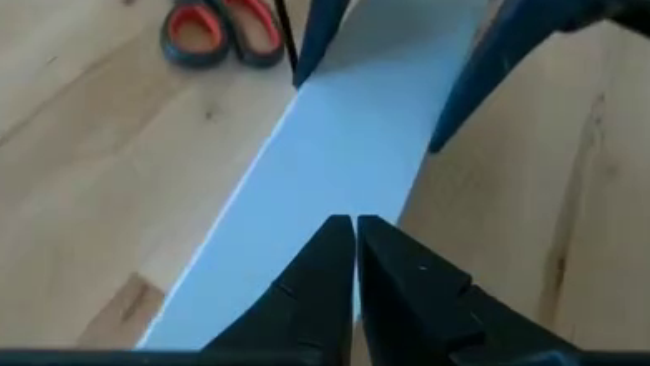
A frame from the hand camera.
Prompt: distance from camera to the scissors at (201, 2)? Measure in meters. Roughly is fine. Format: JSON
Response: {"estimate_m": 0.32}

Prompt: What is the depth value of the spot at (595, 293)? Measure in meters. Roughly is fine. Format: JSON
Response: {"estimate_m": 0.28}

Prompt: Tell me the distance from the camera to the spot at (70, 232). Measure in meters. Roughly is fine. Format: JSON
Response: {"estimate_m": 0.23}

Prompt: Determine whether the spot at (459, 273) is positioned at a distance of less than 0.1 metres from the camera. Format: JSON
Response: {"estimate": true}

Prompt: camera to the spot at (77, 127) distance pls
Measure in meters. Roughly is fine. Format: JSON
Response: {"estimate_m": 0.26}

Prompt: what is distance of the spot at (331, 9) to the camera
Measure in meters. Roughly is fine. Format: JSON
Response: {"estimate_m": 0.19}

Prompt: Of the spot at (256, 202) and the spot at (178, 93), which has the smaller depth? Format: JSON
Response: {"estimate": "spot at (256, 202)"}

